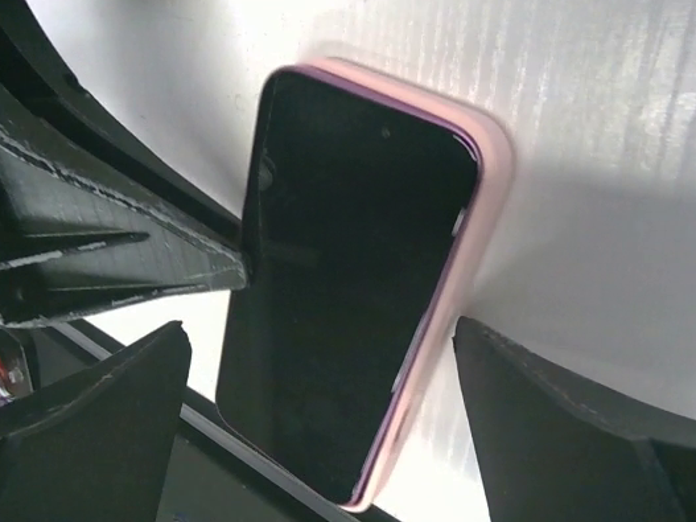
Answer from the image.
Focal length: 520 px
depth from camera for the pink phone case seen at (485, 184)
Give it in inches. about 4.8 in
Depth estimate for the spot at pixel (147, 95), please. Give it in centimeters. about 21.5 cm
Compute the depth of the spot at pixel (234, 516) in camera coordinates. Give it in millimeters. about 260 mm
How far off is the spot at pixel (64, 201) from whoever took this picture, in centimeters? about 14.5 cm
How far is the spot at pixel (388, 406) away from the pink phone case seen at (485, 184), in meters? about 0.072 m
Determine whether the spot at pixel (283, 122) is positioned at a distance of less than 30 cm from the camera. yes
